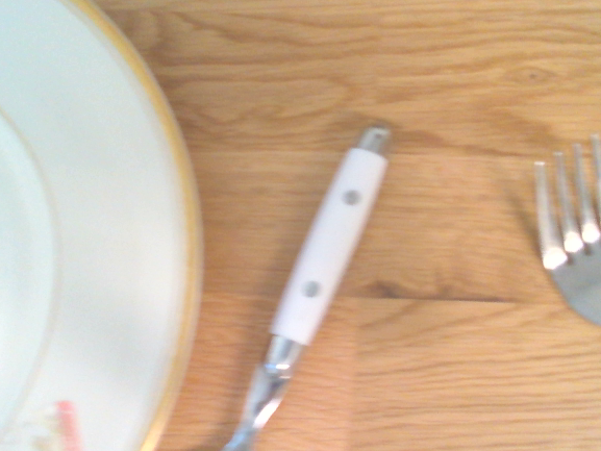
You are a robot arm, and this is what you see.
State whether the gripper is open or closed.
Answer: Can't tell; no gripper is visible
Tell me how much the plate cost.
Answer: Can't tell from the photo
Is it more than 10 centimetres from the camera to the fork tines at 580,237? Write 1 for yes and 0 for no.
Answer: 1
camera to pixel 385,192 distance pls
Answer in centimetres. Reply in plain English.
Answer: Around 21.0 centimetres.
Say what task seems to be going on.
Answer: Possibly setting or clearing a table
